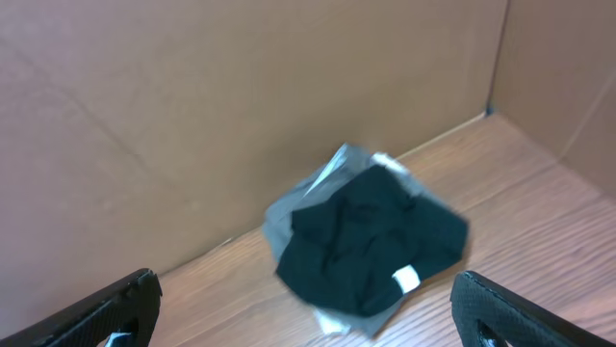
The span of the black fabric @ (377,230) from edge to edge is 0.267 m.
